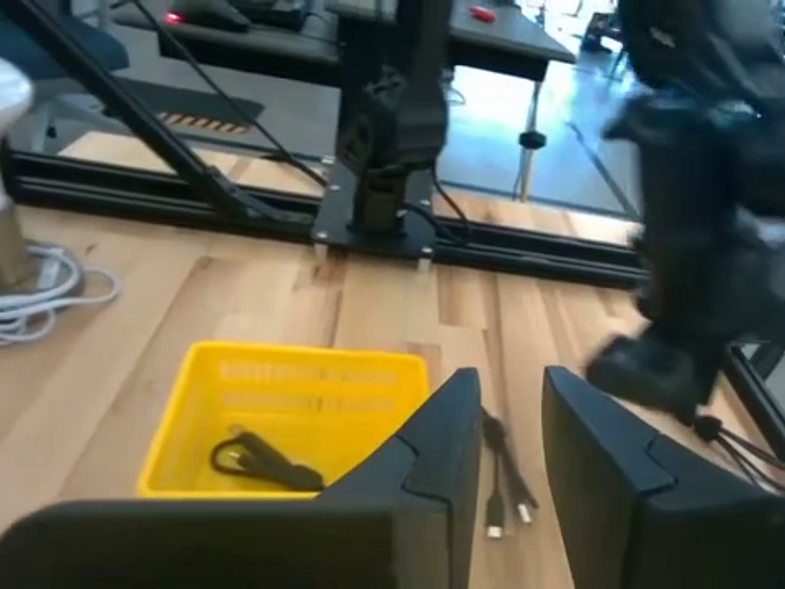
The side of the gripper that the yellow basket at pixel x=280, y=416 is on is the left.
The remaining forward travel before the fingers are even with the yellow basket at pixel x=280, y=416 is 9 inches.
